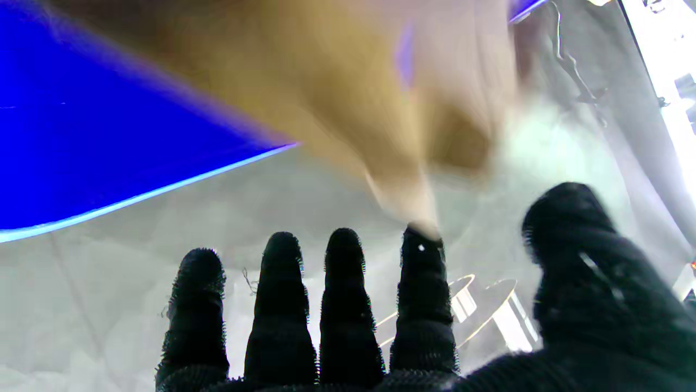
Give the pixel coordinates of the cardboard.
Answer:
(348, 86)

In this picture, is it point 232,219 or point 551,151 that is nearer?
point 232,219

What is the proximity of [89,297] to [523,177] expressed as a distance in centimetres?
95.4

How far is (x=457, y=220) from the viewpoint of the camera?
2.278 ft

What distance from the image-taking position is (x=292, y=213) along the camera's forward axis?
57.3 cm

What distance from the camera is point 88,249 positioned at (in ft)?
1.52

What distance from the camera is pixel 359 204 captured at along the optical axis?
620 millimetres

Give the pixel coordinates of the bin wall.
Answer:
[98,109]

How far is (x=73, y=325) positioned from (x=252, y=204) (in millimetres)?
319

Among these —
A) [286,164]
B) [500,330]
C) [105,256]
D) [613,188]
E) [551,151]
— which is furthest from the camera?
[613,188]

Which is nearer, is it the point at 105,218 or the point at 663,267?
the point at 105,218

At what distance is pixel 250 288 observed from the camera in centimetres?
51.9

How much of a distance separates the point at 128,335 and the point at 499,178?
0.84 metres

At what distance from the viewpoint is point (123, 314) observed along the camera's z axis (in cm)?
46.1

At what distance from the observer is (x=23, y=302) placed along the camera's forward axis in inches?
16.83

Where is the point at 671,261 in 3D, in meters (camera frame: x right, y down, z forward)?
(1.069, 0.200, 0.940)

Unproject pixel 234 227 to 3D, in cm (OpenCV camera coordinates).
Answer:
(-19.2, 5.1, 53.5)

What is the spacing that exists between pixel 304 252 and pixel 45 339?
40.4 centimetres

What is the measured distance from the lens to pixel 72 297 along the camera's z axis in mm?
446
